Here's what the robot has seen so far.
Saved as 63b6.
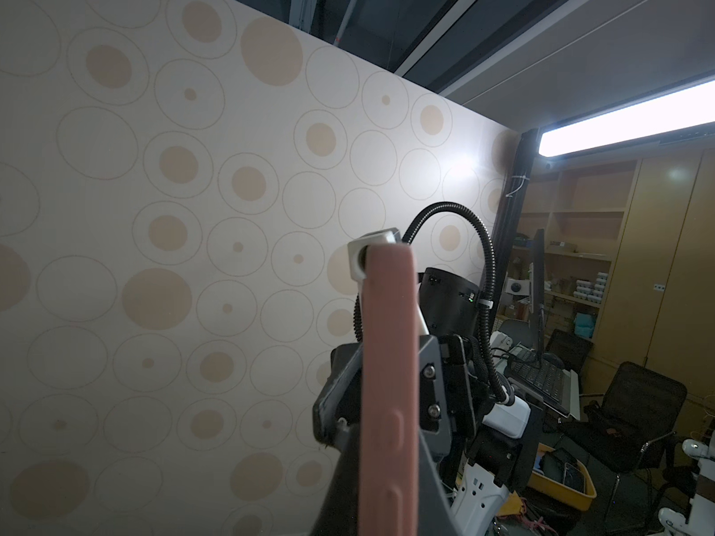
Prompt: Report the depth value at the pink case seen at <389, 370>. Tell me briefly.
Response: It's roughly 0.06 m from the lens.

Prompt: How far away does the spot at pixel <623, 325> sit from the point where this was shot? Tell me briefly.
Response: Approximately 2.71 m.

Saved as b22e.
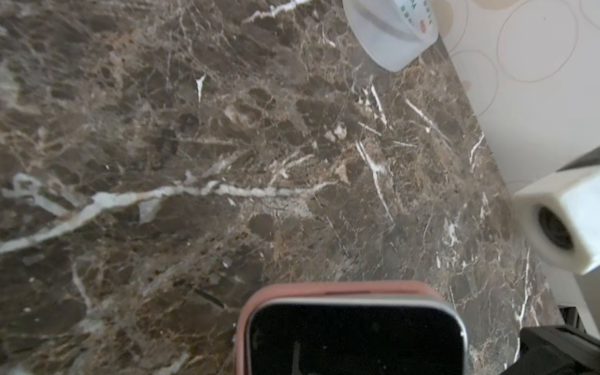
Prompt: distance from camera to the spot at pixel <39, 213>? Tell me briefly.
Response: Close to 0.14 m.

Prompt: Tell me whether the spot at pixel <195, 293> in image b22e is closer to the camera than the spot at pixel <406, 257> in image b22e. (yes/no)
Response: Yes

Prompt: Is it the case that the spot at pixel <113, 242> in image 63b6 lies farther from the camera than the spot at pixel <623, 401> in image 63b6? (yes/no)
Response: No

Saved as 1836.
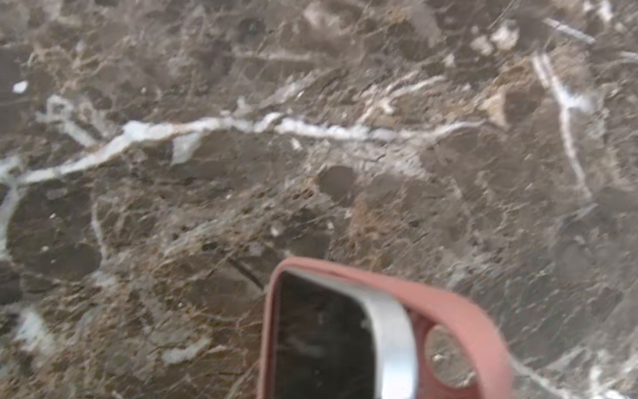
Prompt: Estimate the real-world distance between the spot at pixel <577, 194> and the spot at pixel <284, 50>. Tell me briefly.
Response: Roughly 0.15 m.

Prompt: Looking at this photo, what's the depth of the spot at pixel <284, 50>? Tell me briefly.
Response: 0.19 m from the camera.

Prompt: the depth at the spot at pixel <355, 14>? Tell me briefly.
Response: 0.20 m.

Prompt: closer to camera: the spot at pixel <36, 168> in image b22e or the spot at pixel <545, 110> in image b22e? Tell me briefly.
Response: The spot at pixel <36, 168> in image b22e is nearer the lens.

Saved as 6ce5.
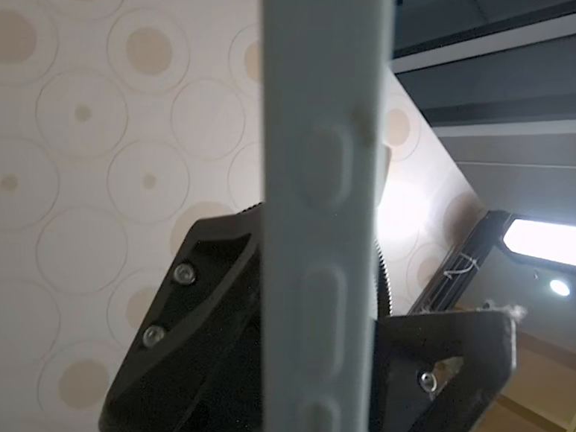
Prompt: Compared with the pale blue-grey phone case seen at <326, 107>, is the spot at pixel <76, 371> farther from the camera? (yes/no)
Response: Yes

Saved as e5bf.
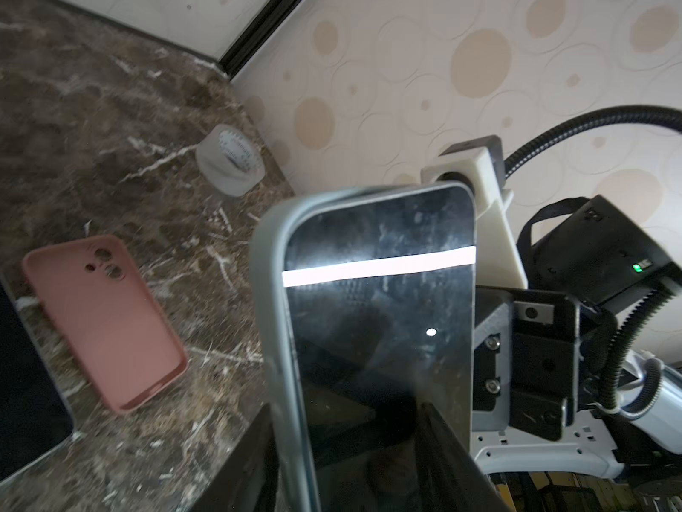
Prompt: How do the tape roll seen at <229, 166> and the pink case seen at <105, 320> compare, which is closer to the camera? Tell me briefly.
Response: Pretty sure it's the pink case.

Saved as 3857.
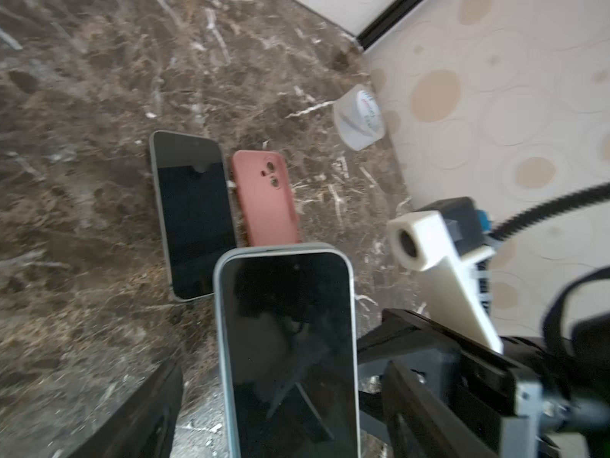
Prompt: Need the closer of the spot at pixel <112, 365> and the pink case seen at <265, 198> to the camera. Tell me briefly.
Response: The spot at pixel <112, 365> is nearer.

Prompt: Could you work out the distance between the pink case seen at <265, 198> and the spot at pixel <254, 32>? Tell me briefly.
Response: That's roughly 0.24 m.

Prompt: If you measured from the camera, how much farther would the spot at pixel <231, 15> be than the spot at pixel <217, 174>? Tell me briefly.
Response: About 0.08 m.

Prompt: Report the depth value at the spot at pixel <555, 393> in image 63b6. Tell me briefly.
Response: Close to 0.67 m.

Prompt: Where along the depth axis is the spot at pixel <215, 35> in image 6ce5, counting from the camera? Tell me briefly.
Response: 0.68 m or so.

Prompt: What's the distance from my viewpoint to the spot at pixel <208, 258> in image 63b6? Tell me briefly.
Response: Approximately 0.58 m.

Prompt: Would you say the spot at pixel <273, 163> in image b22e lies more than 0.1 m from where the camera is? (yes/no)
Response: Yes

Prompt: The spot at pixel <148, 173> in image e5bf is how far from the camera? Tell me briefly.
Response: The spot at pixel <148, 173> in image e5bf sits about 0.37 m away.

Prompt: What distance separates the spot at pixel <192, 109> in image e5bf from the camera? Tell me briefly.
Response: About 0.49 m.

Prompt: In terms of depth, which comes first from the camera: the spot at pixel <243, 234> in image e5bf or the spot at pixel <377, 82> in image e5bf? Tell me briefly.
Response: The spot at pixel <243, 234> in image e5bf.

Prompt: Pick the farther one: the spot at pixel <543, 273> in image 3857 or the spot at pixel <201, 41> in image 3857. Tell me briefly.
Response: I'd go with the spot at pixel <543, 273> in image 3857.

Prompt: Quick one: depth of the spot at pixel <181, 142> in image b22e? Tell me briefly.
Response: Roughly 0.19 m from the viewpoint.

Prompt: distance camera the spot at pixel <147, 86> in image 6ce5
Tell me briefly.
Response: It's roughly 0.65 m from the lens.

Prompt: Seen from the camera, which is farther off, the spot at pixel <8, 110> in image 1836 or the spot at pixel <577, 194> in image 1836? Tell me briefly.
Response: The spot at pixel <577, 194> in image 1836, I'd say.

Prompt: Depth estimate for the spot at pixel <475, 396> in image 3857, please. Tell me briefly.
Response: Roughly 0.15 m.

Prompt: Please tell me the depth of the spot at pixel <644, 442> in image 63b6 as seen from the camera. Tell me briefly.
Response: About 1.85 m from the camera.

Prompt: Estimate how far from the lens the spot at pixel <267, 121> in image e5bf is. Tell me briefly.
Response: Roughly 0.70 m from the viewpoint.

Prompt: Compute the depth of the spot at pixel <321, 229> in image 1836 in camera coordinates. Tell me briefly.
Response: Maybe 0.17 m.

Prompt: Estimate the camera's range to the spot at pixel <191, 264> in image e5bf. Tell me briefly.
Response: Close to 0.36 m.

